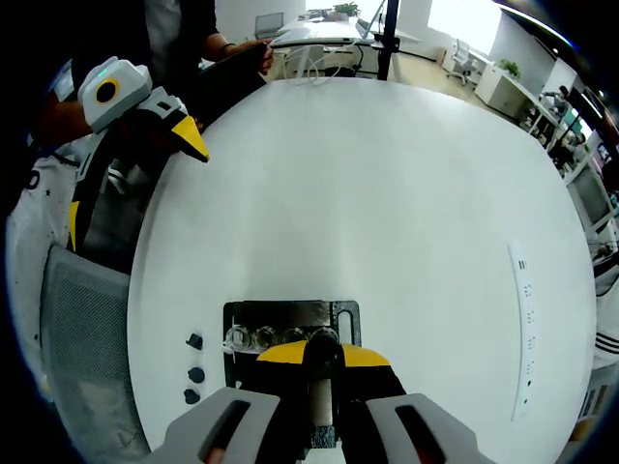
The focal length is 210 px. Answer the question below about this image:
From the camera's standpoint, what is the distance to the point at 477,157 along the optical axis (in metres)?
0.281

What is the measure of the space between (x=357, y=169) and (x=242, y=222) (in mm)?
163

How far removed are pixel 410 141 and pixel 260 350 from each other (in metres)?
0.351

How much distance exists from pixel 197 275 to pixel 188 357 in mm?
99

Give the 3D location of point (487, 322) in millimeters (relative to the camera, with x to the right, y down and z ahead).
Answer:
(212, 96, 179)

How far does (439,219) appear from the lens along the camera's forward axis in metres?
0.230

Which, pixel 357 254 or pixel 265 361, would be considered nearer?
pixel 265 361

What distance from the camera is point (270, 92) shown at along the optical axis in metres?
0.354

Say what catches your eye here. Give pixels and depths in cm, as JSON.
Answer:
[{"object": "rubber stopper", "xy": [324, 343], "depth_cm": 11.8}]

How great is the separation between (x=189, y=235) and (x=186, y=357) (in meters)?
0.152

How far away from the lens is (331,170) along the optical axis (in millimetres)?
258

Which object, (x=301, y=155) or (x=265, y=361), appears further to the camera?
(x=301, y=155)

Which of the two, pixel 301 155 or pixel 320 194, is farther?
pixel 301 155

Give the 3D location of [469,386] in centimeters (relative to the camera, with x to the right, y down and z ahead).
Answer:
(18.1, 16.9, 15.2)

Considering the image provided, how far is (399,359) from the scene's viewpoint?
174mm

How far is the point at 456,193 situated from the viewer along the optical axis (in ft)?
0.808

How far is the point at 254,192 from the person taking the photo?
24.7 cm

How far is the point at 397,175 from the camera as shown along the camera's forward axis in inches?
10.06
